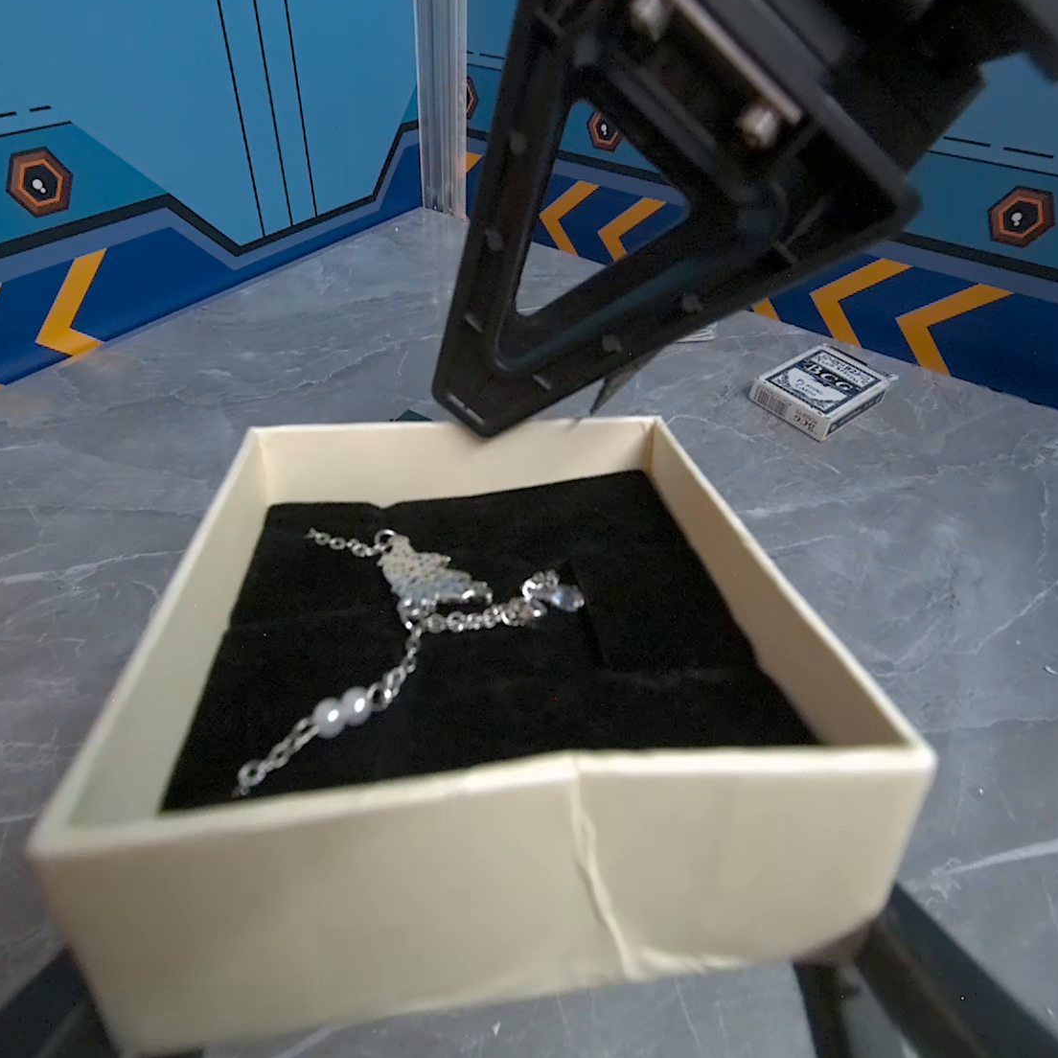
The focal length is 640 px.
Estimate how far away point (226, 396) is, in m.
0.487
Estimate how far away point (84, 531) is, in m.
0.381
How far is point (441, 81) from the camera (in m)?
0.760
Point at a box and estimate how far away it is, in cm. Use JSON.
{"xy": [586, 867], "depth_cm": 5.9}
